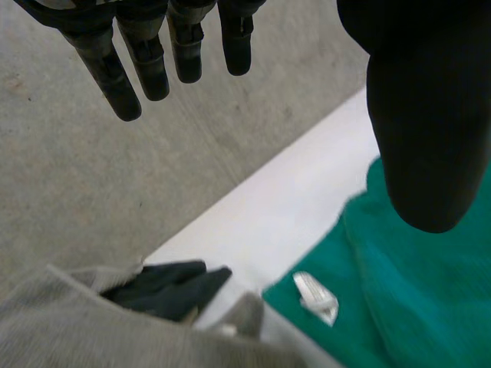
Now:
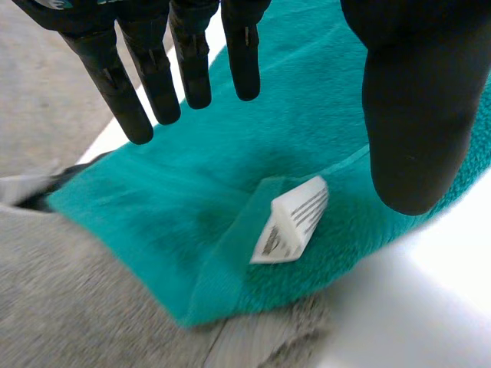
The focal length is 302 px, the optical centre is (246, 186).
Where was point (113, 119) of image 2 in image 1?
[188, 224]
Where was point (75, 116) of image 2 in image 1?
[160, 216]
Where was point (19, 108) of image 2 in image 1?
[121, 203]
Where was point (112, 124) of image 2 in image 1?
[186, 229]
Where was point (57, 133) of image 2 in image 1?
[141, 228]
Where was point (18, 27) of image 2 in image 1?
[144, 147]
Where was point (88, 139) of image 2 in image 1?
[163, 237]
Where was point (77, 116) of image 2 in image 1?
[161, 217]
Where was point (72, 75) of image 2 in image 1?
[168, 185]
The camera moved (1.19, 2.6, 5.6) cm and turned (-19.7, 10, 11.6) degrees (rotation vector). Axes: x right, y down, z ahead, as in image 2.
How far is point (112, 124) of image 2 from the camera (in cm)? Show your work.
Same point in image 1: (186, 229)
Lens distortion: small
With the camera's turn undone = (186, 229) rotated by (19.7, -10, -11.6) degrees = (128, 142)
Parallax in y = 142 - 124 = 18 px
Pixels from centre = 142 - 186 = -44 px
Depth = (focal length * move down - pixels from centre * move ahead) / parallax = (302 * 2.6 - (-44) * 5.6) / 18 = (785.2 - (-246.4)) / 18 = 1031.6 / 18 = 57.3 cm
